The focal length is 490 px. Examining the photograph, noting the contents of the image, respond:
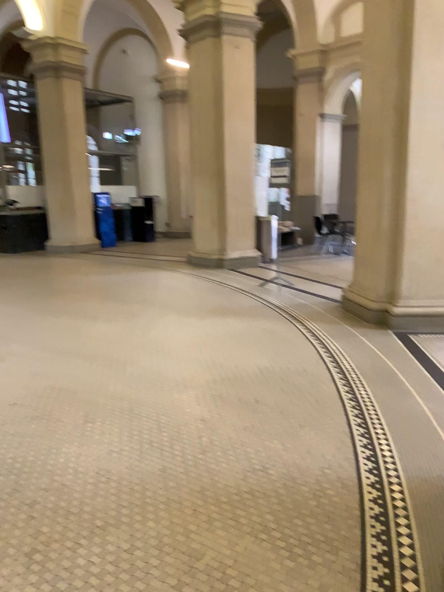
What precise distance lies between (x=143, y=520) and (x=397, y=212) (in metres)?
3.78

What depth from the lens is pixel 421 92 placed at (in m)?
4.54

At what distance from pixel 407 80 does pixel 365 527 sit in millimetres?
4001

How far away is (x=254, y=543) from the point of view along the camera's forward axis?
6.50ft

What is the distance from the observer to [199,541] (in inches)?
78.7

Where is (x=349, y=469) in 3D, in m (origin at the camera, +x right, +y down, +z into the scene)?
(0.63, 0.88, 2.47)

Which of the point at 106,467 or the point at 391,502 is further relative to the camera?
the point at 106,467

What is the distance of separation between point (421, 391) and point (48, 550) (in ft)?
8.29

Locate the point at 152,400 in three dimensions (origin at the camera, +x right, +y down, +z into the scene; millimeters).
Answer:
(-475, 715, 3336)

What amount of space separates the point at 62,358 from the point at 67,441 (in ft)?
4.83

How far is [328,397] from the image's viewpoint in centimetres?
332

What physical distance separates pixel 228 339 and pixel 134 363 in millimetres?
964

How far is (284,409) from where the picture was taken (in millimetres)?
3164

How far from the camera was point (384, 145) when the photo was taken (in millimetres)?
4879

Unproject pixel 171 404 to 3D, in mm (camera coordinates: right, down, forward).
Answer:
(-342, 730, 3262)

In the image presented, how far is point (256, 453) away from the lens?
2.65m

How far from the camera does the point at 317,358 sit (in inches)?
160

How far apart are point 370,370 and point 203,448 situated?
1.67 m

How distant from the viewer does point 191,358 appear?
4121mm

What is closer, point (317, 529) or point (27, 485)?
point (317, 529)

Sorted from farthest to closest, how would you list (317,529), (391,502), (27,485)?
(27,485) → (391,502) → (317,529)

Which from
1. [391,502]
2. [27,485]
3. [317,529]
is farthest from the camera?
[27,485]
